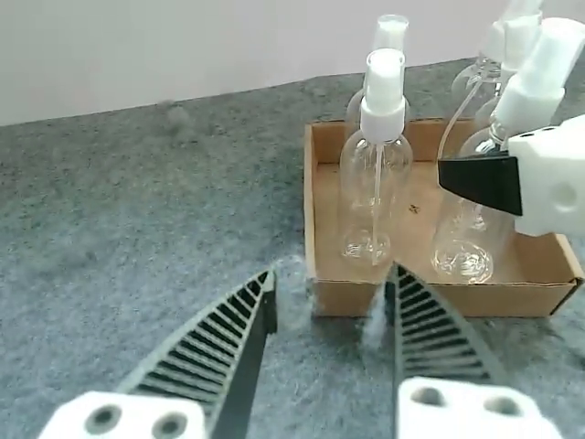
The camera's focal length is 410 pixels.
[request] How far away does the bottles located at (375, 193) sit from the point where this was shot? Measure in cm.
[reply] 24 cm
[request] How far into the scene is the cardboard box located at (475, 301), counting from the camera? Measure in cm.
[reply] 24 cm
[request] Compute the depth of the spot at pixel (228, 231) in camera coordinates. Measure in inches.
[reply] 12 in
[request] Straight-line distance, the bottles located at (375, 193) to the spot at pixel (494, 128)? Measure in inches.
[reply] 3 in
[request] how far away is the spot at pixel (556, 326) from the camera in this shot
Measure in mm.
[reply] 253 mm
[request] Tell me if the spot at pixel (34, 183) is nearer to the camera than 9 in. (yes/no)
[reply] no
